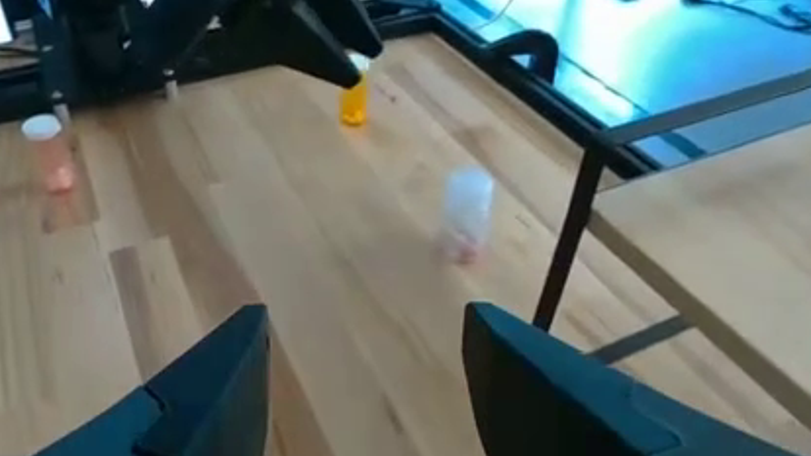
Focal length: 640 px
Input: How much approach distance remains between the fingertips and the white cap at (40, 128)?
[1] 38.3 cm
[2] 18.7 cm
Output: 1
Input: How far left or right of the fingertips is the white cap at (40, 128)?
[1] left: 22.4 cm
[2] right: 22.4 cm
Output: 1
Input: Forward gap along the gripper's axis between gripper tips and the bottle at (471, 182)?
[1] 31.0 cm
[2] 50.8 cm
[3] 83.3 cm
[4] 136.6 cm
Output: 1
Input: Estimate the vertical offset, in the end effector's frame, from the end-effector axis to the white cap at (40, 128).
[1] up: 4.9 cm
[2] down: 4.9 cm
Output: 2
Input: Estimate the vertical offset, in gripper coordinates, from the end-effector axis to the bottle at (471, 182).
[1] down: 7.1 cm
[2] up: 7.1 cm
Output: 1
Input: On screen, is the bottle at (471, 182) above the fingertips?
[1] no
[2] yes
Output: 2
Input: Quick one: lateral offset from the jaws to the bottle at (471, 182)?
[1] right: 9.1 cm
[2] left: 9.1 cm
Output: 1
